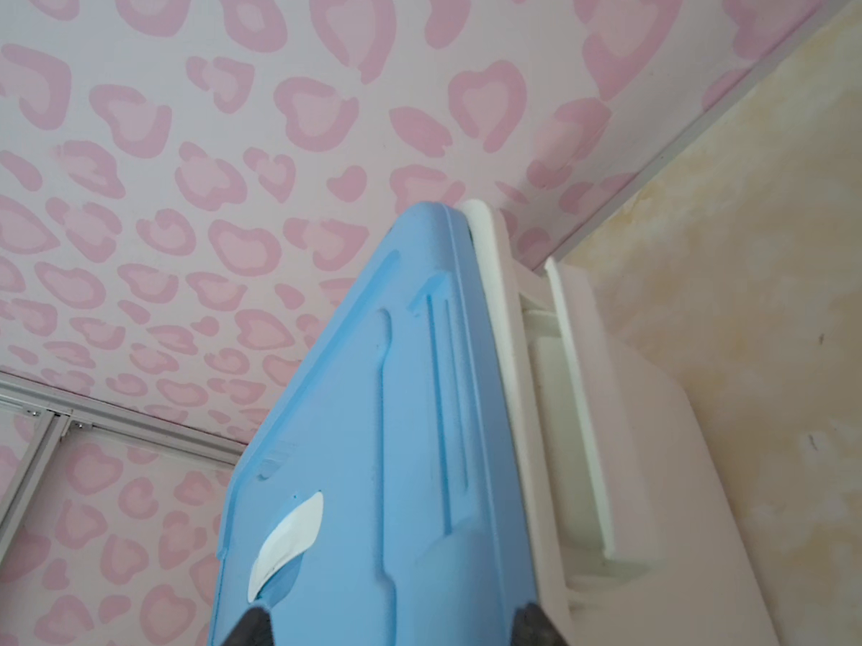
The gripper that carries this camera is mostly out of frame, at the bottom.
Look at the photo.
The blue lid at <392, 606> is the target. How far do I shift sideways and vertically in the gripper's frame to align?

right by 0.4 centimeters; down by 4.5 centimeters

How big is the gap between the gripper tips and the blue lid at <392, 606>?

6.0 centimeters

